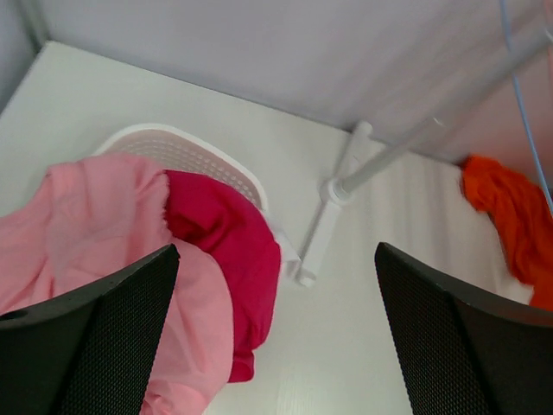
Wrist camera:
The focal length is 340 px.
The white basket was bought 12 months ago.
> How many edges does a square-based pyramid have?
Eight edges
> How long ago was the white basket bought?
12 months ago
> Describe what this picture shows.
A gripper is above a white surface with pink and dark red cloth in a white basket, a white metal stand, and an orange-red cloth off to the right.
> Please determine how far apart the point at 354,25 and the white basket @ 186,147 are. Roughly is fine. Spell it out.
Thirty-one centimetres
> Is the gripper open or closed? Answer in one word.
Open
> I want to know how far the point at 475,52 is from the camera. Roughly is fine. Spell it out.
Fifty-three centimetres
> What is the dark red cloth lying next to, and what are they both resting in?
The dark red cloth is next to the light pink cloth, in the white basket.
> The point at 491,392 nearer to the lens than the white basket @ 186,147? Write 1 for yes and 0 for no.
1
